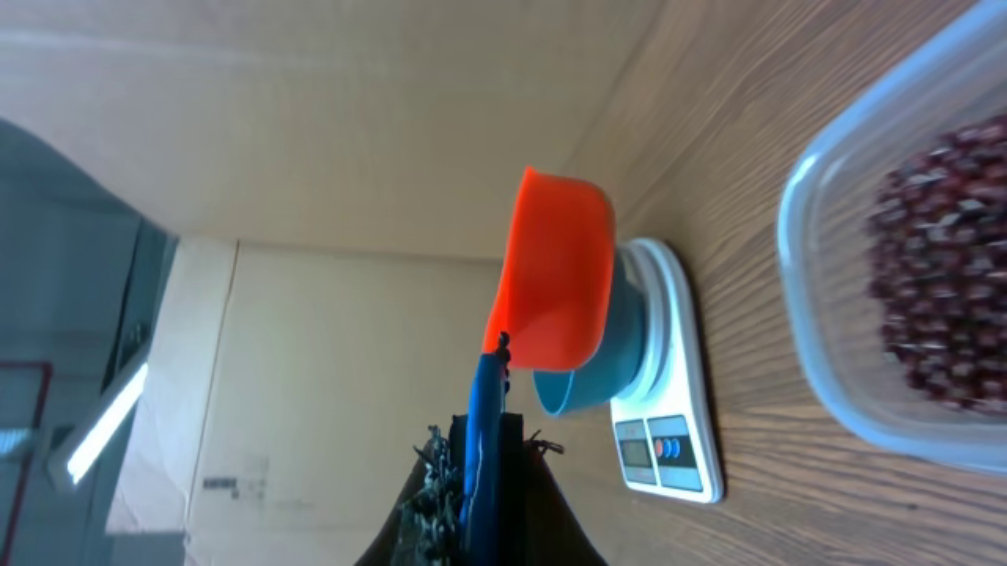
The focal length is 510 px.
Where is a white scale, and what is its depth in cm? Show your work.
Position in the image: (663, 426)
Edges: (632, 241), (675, 497)
Span in pixels = √((675 - 632)² + (497 - 241)²) = 260 px
Physical span ≈ 21.0 cm
Depth = focal length × physical span / span in pixels = 510 × 21.0 / 260 = 41.2 cm
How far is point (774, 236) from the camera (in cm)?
32.2
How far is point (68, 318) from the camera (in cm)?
272.1
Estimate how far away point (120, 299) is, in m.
2.784
